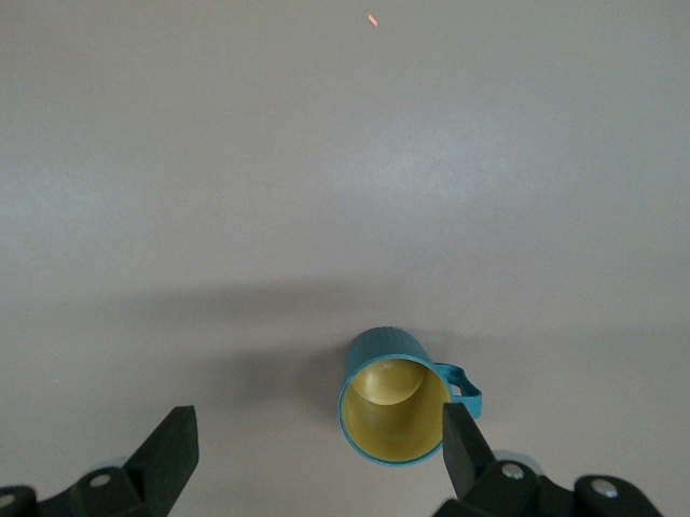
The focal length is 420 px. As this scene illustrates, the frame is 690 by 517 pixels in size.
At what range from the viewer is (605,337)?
0.37 metres

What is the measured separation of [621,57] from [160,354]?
0.49 metres

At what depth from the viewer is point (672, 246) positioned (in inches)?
14.35

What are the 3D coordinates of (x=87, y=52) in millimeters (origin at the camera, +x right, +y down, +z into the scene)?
(-232, -186, 368)

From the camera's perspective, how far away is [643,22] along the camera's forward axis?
13.88 inches

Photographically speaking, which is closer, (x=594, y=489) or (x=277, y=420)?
(x=594, y=489)

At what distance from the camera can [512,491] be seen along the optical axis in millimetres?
97

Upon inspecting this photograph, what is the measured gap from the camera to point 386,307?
37.6 centimetres

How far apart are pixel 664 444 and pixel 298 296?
1.180ft

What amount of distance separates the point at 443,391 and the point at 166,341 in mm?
251

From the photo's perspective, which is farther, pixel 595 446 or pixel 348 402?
pixel 595 446

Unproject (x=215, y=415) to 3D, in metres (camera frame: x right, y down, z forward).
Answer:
(-0.124, 0.145, 0.388)

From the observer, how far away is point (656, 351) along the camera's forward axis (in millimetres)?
371

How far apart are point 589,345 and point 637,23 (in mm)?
281

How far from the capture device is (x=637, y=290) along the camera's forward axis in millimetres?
368

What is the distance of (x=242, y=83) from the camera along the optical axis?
36.6cm

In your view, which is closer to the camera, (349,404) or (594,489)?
(594,489)
